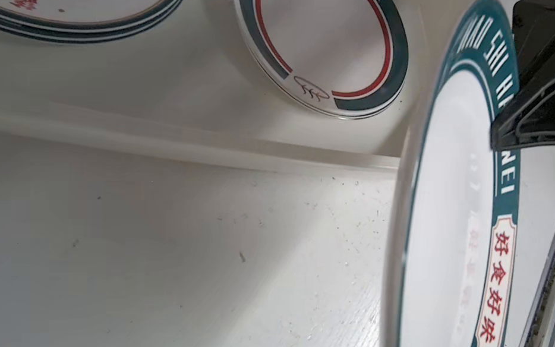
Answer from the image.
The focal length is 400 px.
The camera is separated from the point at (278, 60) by 35.6 cm.
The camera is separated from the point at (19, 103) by 21.5 cm.
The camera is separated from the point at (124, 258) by 29.4 cm.
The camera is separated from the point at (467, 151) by 17.0 cm.
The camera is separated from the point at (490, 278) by 19.9 cm.
